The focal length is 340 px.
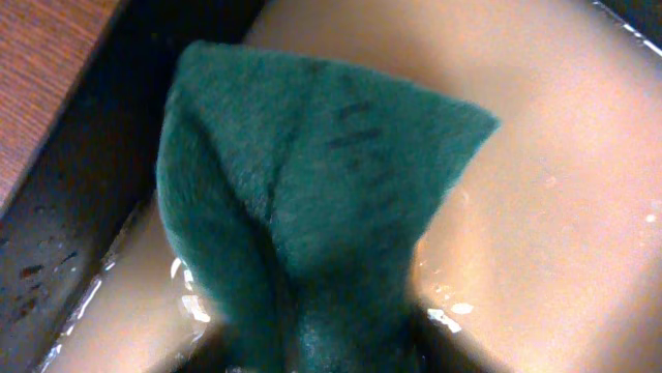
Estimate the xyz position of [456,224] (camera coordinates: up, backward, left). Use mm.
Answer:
(-11, -100, -37)

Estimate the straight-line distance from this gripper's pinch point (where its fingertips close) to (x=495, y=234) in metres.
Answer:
0.055

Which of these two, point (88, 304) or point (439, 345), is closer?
point (439, 345)

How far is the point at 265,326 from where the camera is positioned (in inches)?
3.18

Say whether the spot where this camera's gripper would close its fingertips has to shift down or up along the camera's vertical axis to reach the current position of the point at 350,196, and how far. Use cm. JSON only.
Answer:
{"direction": "up", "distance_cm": 3.2}

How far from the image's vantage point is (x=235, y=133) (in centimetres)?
7.8

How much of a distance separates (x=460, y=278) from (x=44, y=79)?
0.444 ft

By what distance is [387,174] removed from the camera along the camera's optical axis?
7.8cm

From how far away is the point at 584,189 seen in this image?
101 mm

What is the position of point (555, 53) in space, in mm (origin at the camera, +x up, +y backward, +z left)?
(39, -96, -65)

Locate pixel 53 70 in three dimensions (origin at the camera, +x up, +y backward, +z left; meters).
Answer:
(0.033, -0.095, 0.080)

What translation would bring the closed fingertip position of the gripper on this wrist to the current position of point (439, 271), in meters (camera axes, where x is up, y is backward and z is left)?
(0.008, -0.006, -0.033)

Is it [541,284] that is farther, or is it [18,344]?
[541,284]

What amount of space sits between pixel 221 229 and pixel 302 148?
0.087ft

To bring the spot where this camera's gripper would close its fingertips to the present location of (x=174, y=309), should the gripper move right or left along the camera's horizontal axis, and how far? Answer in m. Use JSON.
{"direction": "left", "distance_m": 0.045}

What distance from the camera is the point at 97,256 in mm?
91

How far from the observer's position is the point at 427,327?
0.072 meters

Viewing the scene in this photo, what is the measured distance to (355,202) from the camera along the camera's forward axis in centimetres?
7.8

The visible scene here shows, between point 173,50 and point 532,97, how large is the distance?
0.096 metres

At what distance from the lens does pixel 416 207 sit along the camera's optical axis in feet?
0.260

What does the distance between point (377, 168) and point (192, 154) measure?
1.67 inches

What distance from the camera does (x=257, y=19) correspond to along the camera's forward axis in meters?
0.092

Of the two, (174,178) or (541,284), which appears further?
(541,284)

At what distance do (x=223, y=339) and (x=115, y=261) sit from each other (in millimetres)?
51
